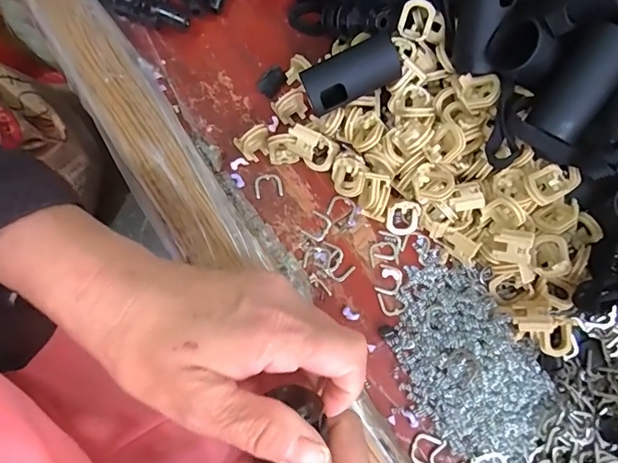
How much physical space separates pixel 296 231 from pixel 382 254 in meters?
0.061

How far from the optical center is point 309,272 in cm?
30.5

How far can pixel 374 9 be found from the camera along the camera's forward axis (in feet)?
0.927

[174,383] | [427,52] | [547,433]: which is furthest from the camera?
[427,52]

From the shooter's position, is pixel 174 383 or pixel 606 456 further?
pixel 606 456

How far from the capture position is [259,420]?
0.526 feet

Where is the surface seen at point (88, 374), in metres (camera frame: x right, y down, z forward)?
(-0.132, 0.086, 0.267)

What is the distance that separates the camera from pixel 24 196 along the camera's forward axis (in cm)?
18.2

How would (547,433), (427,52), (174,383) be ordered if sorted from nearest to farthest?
(174,383) → (547,433) → (427,52)

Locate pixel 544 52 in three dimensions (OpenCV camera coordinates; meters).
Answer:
(0.134, -0.101, 0.254)

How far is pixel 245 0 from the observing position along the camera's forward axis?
1.136 feet

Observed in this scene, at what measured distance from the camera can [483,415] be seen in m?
0.275

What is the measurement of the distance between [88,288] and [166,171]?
0.142 meters

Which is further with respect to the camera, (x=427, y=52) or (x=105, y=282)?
(x=427, y=52)

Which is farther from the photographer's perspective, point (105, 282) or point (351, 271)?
point (351, 271)

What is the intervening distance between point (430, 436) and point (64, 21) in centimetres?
38.3

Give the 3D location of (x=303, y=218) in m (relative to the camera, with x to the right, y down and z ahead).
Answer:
(-0.004, -0.009, 0.314)

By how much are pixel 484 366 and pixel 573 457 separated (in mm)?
76

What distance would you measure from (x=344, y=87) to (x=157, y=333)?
7.55 inches

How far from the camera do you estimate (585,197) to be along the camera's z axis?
0.945 feet

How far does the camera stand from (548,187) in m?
0.281

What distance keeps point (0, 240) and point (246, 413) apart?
4.62 inches

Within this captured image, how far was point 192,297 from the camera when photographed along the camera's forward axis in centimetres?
17.6
